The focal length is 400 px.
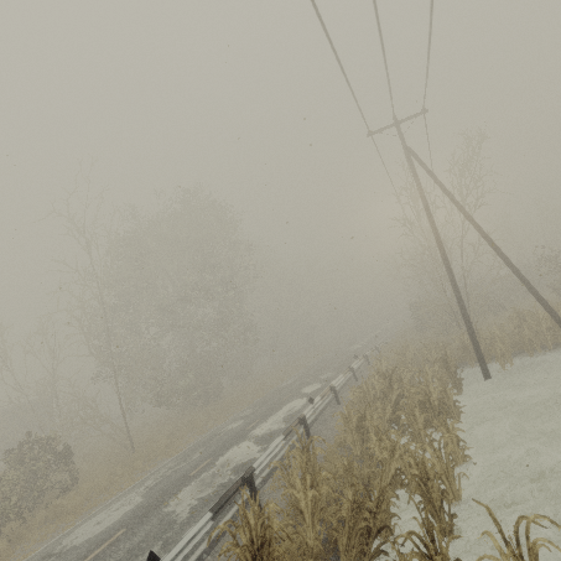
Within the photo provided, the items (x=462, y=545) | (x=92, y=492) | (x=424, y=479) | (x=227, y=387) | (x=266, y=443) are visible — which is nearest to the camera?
(x=462, y=545)

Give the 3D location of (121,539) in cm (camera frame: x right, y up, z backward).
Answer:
(-449, -719, -1195)

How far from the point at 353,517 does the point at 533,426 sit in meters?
7.18

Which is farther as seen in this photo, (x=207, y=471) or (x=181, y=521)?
(x=207, y=471)

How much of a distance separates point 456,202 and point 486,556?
48.8 ft

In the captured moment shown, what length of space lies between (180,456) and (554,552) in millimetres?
16371

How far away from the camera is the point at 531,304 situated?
30.5 meters

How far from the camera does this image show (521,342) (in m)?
18.8

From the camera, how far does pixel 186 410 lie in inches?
1377

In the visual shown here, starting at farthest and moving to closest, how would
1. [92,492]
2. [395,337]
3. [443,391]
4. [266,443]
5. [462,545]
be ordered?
[395,337] → [92,492] → [266,443] → [443,391] → [462,545]

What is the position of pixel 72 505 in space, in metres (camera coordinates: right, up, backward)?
(-8.60, -9.15, -17.27)

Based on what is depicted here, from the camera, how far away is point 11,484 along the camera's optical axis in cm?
1757

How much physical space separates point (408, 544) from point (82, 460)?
26.5 metres

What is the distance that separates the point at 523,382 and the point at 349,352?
79.1ft

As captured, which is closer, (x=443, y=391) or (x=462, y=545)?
(x=462, y=545)

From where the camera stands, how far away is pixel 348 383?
2542cm

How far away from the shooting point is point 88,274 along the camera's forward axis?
33.5 metres

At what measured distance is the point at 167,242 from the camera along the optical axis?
110 ft

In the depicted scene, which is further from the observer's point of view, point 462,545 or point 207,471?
point 207,471

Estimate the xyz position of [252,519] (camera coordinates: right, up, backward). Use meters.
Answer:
(-0.49, -3.95, -7.12)

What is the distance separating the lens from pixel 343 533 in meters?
8.17
